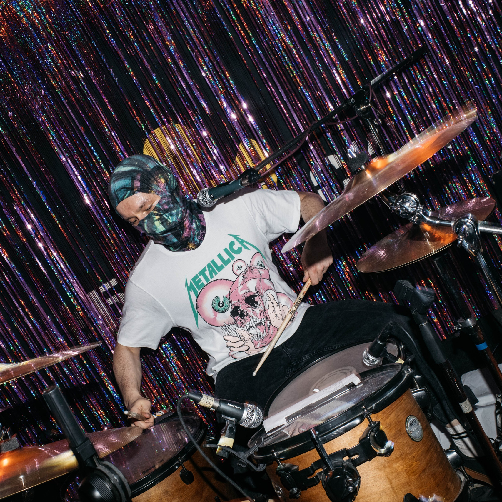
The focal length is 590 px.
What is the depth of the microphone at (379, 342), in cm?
130.0
